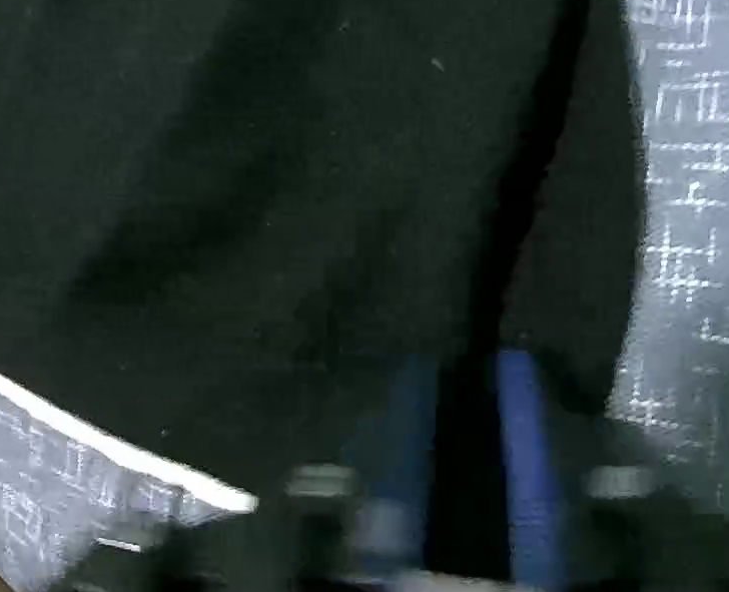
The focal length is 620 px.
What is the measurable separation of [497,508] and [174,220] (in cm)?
9.9

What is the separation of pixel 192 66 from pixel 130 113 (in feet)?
0.08

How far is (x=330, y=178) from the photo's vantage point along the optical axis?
0.13 m

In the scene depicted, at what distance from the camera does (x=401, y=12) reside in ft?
0.42

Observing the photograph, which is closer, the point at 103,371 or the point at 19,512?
the point at 103,371

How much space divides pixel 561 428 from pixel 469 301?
0.03 m

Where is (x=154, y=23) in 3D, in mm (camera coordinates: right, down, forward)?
(-64, -77, 161)

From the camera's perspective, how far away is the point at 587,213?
110 millimetres

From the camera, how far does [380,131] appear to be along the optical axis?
0.13 meters

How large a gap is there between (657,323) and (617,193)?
0.087 feet

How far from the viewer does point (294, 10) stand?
0.14 m

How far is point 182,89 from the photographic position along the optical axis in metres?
0.15

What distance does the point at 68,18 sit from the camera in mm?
185

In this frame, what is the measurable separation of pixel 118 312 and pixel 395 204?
80 mm

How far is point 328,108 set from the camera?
5.25 inches

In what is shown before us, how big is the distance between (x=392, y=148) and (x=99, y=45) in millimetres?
114

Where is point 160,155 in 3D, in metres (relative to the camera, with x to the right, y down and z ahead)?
(-0.053, -0.034, 0.149)

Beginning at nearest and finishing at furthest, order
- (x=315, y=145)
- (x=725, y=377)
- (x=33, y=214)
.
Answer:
1. (x=725, y=377)
2. (x=315, y=145)
3. (x=33, y=214)

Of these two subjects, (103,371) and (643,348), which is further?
(103,371)

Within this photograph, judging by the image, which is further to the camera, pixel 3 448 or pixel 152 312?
pixel 3 448

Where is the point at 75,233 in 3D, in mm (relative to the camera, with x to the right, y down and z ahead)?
(-82, -15, 160)

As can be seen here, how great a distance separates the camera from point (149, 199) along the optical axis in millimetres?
149

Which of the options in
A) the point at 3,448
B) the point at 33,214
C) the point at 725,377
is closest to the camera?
the point at 725,377
